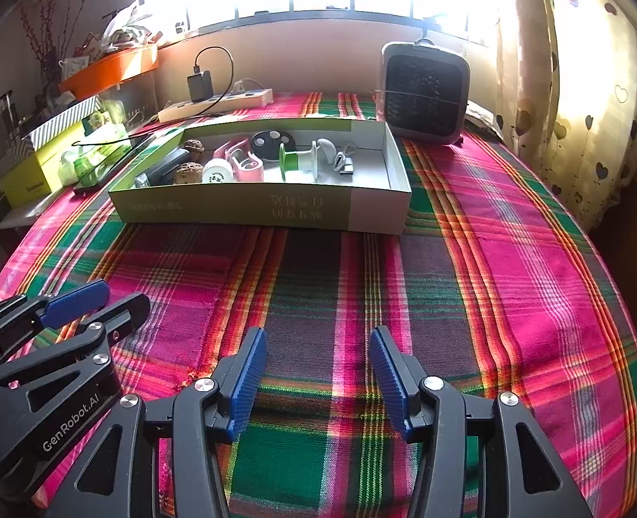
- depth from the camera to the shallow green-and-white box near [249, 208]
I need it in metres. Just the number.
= 0.172
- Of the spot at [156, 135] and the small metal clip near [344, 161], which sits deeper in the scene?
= spot at [156, 135]
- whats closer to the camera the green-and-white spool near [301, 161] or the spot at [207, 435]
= spot at [207, 435]
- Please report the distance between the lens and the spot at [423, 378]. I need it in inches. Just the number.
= 3.0
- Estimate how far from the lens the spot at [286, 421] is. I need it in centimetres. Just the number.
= 9.8
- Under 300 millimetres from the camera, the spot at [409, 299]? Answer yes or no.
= Yes
